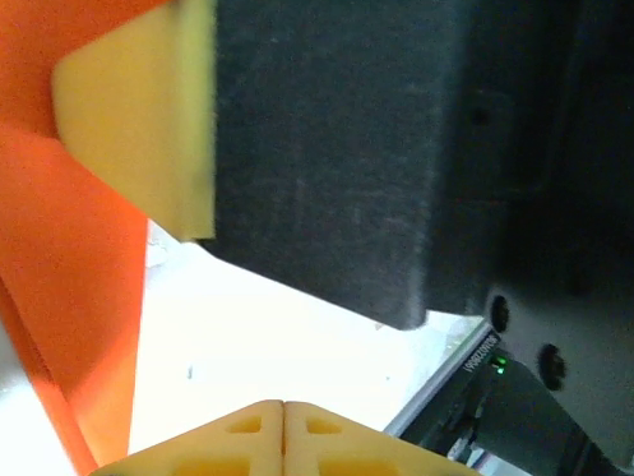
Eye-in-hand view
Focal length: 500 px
(1) What is the true 3D distance from pixel <9, 447> to the paper at <33, 200>?
Solution: 5.1 centimetres
(2) Range to the paper at <33, 200>?
Solution: 8.6 centimetres
(3) Pixel <369, 397> closer than pixel <578, 319>?
Solution: No
(4) Farther one, pixel <439, 97> or pixel <55, 229>?
Solution: Pixel <55, 229>
